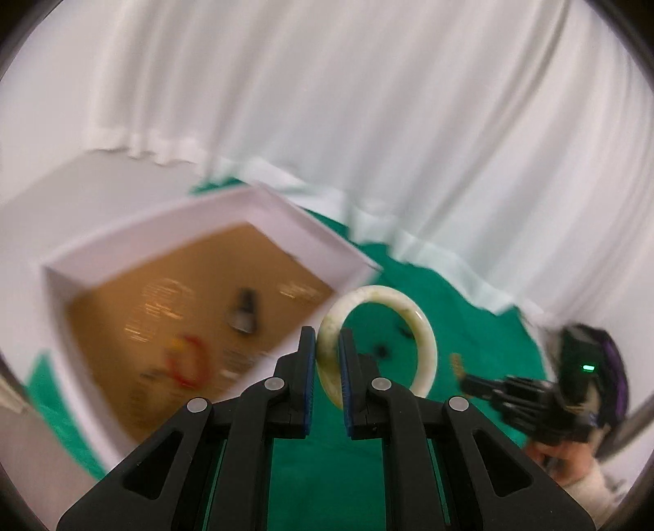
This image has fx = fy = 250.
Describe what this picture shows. A black two-jaw gripper is at a pale ring above a green cloth, with an open white box of small items to the left, a white curtain behind, and a person's hand near a black device on the right.
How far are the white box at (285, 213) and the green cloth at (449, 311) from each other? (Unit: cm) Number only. 49.7
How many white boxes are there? One white box
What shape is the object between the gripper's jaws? It is a round ring with an open middle.
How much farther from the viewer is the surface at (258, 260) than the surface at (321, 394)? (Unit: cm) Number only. 15.2
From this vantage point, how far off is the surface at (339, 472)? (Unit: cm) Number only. 24.9
